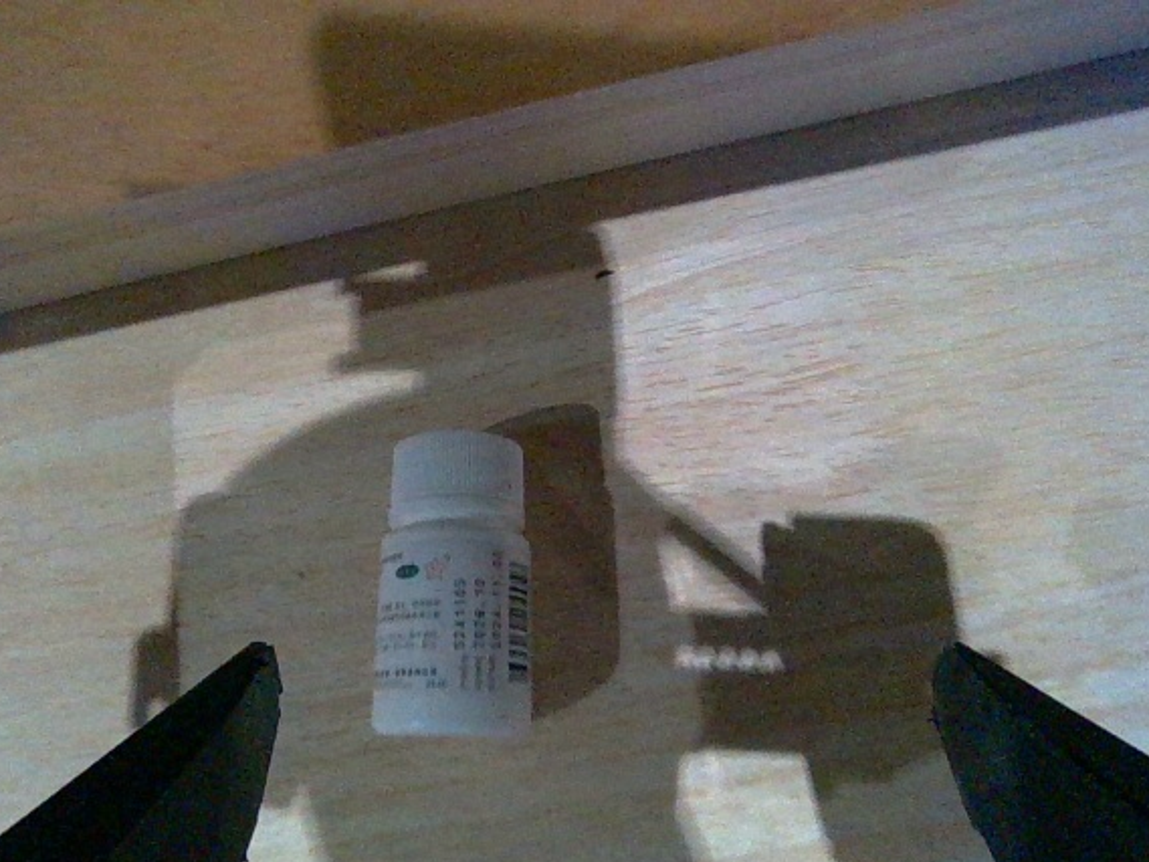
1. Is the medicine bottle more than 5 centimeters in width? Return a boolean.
false
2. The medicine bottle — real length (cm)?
5.6
